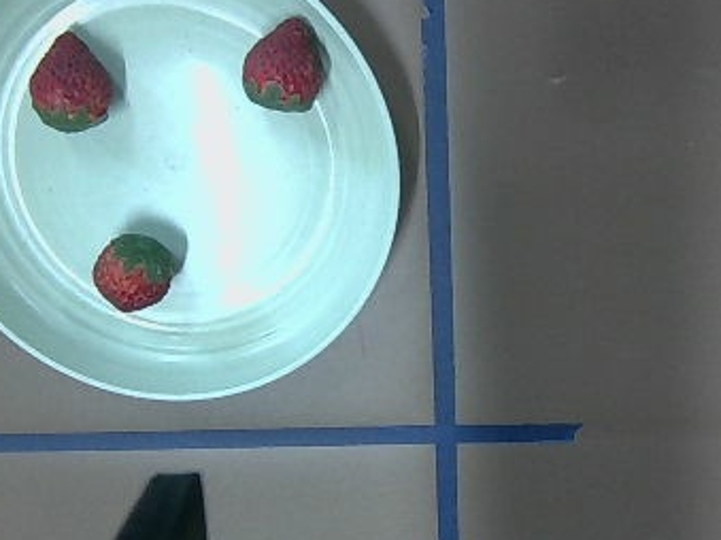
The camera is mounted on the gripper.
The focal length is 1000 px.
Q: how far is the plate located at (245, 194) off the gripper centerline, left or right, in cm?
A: It's 9.5 cm left.
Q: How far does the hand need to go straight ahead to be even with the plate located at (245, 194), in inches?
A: 10.6 in along the approach axis.
